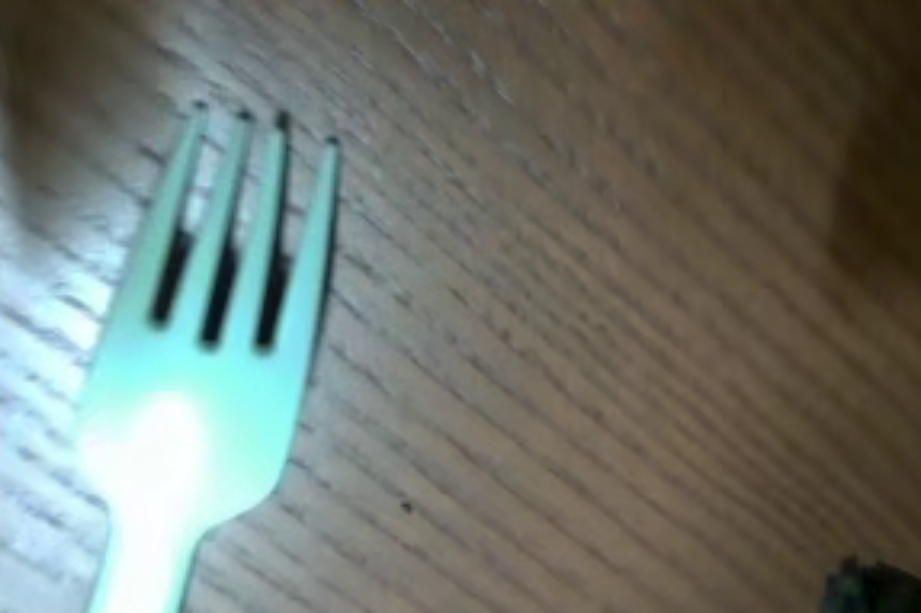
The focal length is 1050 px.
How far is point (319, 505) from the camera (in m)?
0.144
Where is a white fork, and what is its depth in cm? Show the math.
Location: (194, 393)
Edges: (81, 459), (252, 503)
Apparent size = √((252 - 81)² + (503 - 459)²) = 177 px
Real size ≈ 2.2 cm
Distance = focal length × real size / apparent size = 1050 × 2.2 / 177 = 13.1 cm
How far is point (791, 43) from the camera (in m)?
0.113
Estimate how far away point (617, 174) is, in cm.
12.0
